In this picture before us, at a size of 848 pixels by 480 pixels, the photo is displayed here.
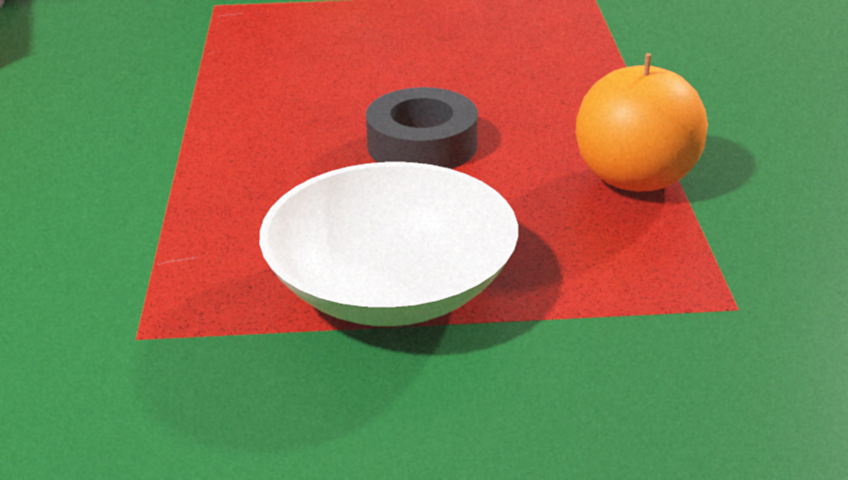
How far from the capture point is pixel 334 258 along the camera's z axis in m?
0.499

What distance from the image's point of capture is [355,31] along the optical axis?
2.320 ft

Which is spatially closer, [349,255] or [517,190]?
[349,255]

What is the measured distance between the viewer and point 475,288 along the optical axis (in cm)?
44.2

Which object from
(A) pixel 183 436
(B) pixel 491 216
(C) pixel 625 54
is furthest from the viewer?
(C) pixel 625 54

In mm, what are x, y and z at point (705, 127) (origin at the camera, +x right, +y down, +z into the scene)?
(130, -52, 529)

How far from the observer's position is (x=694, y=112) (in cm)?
52.0

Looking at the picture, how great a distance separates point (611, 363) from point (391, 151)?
173 mm

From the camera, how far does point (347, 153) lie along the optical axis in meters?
0.584

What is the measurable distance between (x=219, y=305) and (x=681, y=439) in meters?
0.196

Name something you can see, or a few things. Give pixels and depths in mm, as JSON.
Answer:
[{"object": "bowl", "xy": [389, 241], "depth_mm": 511}]

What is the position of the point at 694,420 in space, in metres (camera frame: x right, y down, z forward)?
(0.099, 0.066, 0.419)

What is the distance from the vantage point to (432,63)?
66.8 centimetres

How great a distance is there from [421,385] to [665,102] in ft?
0.584

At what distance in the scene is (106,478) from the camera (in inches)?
15.76

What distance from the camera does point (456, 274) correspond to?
1.604 feet

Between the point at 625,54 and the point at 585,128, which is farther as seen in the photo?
the point at 625,54
